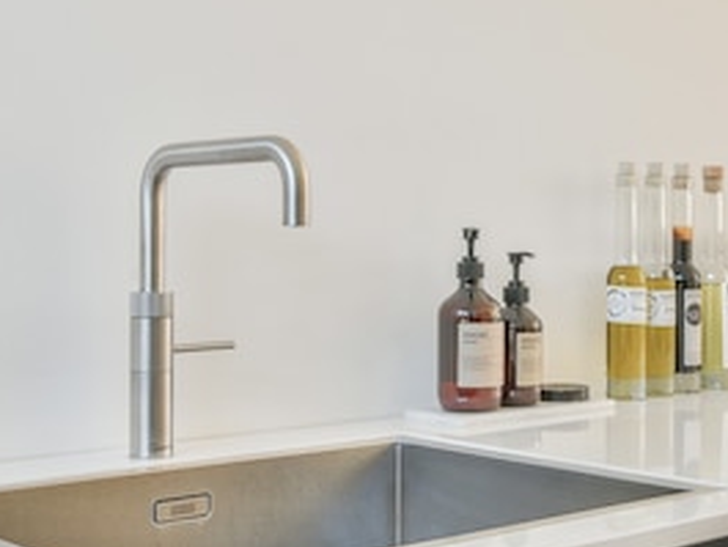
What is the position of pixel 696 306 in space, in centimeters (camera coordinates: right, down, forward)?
(44, 4, 186)

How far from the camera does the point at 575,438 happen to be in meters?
1.50

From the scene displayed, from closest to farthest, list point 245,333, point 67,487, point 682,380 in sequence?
point 67,487 < point 245,333 < point 682,380

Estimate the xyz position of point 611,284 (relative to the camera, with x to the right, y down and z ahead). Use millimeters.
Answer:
(315, 14, 1815)

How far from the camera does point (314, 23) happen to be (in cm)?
161

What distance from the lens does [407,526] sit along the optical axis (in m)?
1.50

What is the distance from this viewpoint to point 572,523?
42.2 inches

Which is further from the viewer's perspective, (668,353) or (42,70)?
(668,353)

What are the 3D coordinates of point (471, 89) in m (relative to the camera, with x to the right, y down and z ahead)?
(0.13, -0.22, 1.75)

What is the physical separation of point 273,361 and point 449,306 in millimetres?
205

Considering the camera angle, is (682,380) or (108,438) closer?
(108,438)

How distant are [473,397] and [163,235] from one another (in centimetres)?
42

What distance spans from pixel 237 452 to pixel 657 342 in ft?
2.12

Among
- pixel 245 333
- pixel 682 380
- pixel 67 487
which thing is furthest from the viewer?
pixel 682 380

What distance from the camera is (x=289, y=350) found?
1.61m

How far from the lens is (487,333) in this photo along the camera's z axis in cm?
162

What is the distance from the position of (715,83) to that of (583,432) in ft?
2.38

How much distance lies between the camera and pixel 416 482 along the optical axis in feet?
4.96

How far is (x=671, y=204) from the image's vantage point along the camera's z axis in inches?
75.4

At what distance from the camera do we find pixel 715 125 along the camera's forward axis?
6.71ft

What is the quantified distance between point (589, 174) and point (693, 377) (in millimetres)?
306

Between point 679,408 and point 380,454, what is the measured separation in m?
0.43

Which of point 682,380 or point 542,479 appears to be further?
point 682,380
